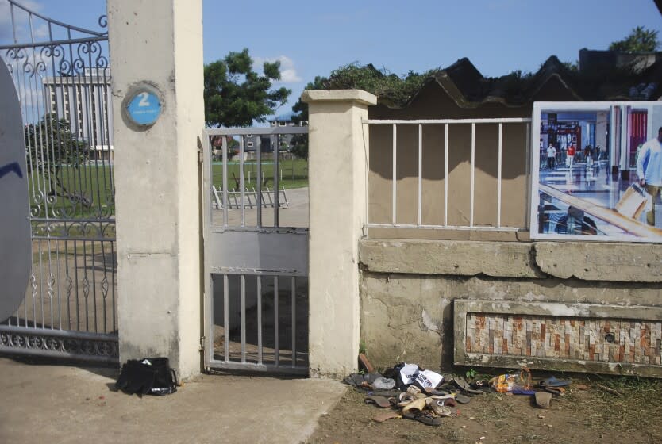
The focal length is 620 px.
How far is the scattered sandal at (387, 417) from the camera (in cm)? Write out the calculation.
Opposite edges: (372, 420), (400, 414)
Physical size ≈ 19.6 cm
Size in pixels = sqrt((400 - 372)^2 + (420 - 414)^2) = 29 px
Distance from the camera = focal length * physical size / size in pixels = 620 * 19.6 / 29 = 419.0 cm
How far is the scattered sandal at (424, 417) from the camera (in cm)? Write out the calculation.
Opposite edges: (404, 413), (440, 425)
Physical size ≈ 25.7 cm
Size in pixels = sqrt((440 - 404)^2 + (425 - 413)^2) = 38 px
Distance from the camera = focal length * physical size / size in pixels = 620 * 25.7 / 38 = 419.3 cm
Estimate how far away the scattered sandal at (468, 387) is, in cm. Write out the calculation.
Opposite edges: (453, 376), (481, 394)
Physical size ≈ 25.1 cm
Size in pixels = sqrt((481 - 453)^2 + (394 - 376)^2) = 33 px
Distance from the camera = focal length * physical size / size in pixels = 620 * 25.1 / 33 = 471.6 cm
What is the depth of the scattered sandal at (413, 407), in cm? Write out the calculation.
Opposite edges: (401, 411), (426, 403)
Physical size ≈ 17.8 cm
Size in pixels = sqrt((426 - 401)^2 + (411 - 403)^2) = 26 px
Distance from the camera = focal length * physical size / size in pixels = 620 * 17.8 / 26 = 424.5 cm
